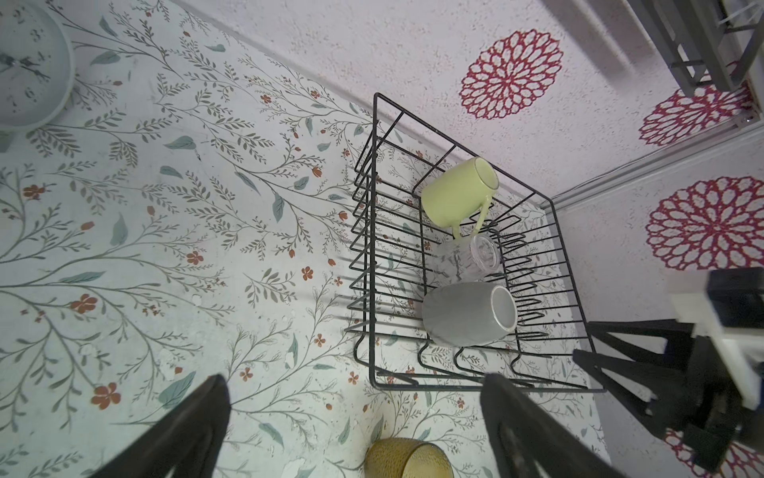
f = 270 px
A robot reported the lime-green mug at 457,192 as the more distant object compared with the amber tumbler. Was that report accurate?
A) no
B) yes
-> B
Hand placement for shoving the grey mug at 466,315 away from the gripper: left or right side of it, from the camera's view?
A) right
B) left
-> B
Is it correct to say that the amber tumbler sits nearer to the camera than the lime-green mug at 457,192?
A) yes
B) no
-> A
